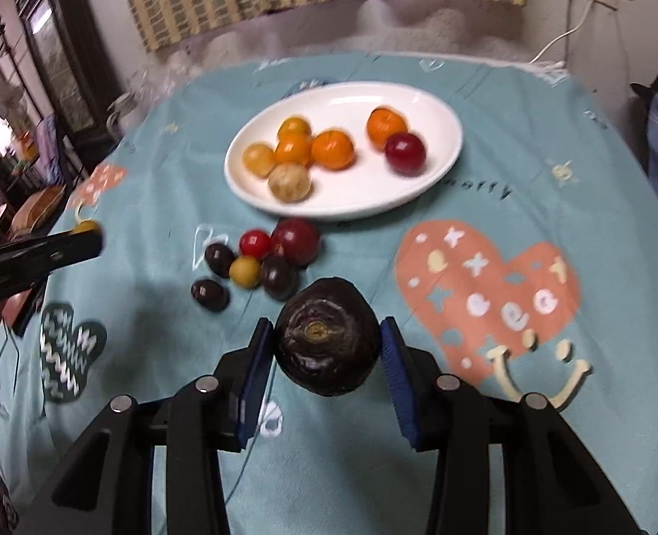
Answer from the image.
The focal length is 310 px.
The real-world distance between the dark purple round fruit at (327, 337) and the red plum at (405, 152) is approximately 0.202 m.
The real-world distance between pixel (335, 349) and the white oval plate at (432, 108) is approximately 0.311 m.
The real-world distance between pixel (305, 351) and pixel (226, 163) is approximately 0.255 m.
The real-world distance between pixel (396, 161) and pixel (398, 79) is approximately 0.255 m.
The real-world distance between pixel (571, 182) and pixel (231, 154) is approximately 0.369 m.
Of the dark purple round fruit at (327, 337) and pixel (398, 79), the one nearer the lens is the dark purple round fruit at (327, 337).
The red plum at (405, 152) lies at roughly 0.252 m from the camera.
